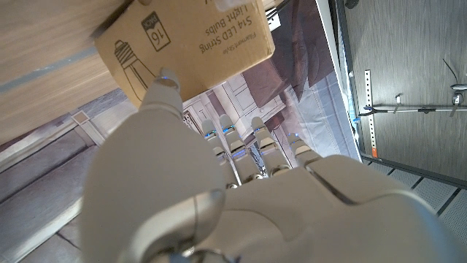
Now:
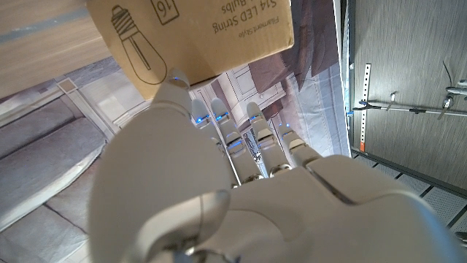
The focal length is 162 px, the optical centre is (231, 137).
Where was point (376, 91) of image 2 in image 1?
[379, 95]
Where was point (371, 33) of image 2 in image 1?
[366, 42]
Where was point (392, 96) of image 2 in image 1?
[397, 98]
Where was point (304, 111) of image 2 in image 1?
[306, 121]
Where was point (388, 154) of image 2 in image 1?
[404, 158]
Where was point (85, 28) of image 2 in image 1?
[95, 64]
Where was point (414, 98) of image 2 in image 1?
[420, 98]
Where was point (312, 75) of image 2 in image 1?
[310, 85]
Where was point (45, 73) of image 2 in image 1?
[61, 107]
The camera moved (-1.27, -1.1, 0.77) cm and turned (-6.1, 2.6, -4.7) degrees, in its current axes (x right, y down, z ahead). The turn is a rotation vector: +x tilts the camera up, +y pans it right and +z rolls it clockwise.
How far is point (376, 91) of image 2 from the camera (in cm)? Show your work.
In image 1: (379, 95)
Lens distortion: small
With the camera's turn undone = (379, 95) rotated by (6.1, -2.6, 4.7) degrees = (374, 90)
Shift in x = 374 − 376 = -2 px, too small to triangulate
Estimated depth ≈ 145.4 cm
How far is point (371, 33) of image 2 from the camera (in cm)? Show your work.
In image 1: (366, 42)
Lens distortion: small, but non-square pixels can throw off triangulation
Estimated depth ≈ 130.1 cm
